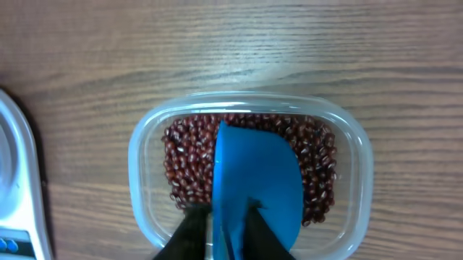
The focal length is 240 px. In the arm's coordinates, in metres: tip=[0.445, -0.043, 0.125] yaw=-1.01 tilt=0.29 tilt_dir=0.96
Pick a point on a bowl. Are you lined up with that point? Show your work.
Bowl: at (330, 239)
Going straight down, the gripper lands at: (246, 143)
Error right in the picture ≈ 0.083 m
Error up in the picture ≈ -0.093 m
Picture right, in the arm's axes = (cos(yaw), sin(yaw)) = (cos(-1.01), sin(-1.01)) = (0.532, -0.847)
Picture up, in the arm's axes = (-sin(yaw), cos(yaw)) = (0.847, 0.532)
Move = error right × picture right + error up × picture up = 0.083 × (0.532, -0.847) + (-0.093) × (0.847, 0.532) = (-0.035, -0.120) m
New position = tip + move = (0.445, -0.043) + (-0.035, -0.120) = (0.410, -0.163) m
Distance to move = √((-0.035)² + (-0.120)²) = 0.125 m
Lined up (within 0.02 m)? 0.125 ≥ 0.02, so no
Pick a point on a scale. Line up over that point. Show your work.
Scale: at (24, 243)
Going straight down, the gripper lands at: (246, 143)
Error right in the picture ≈ -0.240 m
Error up in the picture ≈ -0.116 m
Picture right, in the arm's axes = (cos(yaw), sin(yaw)) = (cos(-1.01), sin(-1.01)) = (0.532, -0.847)
Picture up, in the arm's axes = (-sin(yaw), cos(yaw)) = (0.847, 0.532)
Move = error right × picture right + error up × picture up = -0.240 × (0.532, -0.847) + (-0.116) × (0.847, 0.532) = (-0.226, 0.142) m
New position = tip + move = (0.445, -0.043) + (-0.226, 0.142) = (0.219, 0.099) m
Distance to move = √((-0.226)² + 0.142²) = 0.267 m
Lined up already (within 0.02 m)? 0.267 ≥ 0.02, so no
